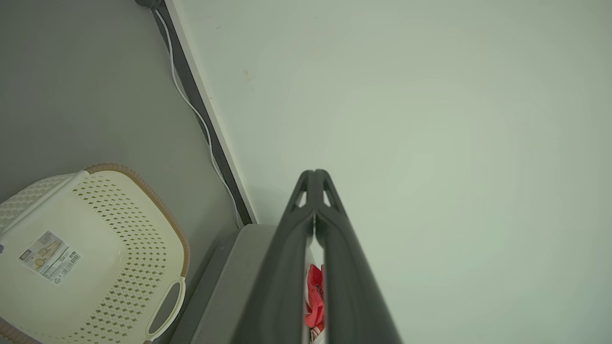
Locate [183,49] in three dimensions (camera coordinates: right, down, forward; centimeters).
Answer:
(-28.4, -27.2, 53.8)

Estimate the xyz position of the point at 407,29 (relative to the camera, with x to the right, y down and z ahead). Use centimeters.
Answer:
(19.9, -26.6, 44.5)

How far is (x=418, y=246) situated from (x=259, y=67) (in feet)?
2.341

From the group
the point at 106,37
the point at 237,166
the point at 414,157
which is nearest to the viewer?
the point at 106,37

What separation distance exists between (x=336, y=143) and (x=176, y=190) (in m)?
0.440

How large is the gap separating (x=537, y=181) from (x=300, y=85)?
2.081ft

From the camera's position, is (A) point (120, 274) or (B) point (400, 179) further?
(B) point (400, 179)

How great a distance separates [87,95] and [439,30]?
665mm

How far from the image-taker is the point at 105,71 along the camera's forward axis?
17.05 inches

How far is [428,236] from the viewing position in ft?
2.375

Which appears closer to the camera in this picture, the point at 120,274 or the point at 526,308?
the point at 120,274

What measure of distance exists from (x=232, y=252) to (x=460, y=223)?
2.177 feet

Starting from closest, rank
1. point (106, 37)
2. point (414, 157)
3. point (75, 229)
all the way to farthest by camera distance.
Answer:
point (75, 229) → point (106, 37) → point (414, 157)

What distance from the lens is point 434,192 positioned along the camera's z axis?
0.649 metres

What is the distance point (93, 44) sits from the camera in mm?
411

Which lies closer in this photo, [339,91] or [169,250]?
[169,250]

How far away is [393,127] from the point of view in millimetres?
580

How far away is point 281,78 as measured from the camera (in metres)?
0.547

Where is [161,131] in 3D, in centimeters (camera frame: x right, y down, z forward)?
(-34.5, -8.4, 55.9)

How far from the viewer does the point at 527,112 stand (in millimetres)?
491

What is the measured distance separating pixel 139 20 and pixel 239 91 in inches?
10.14

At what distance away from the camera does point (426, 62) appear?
0.477 m

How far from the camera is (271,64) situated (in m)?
0.530
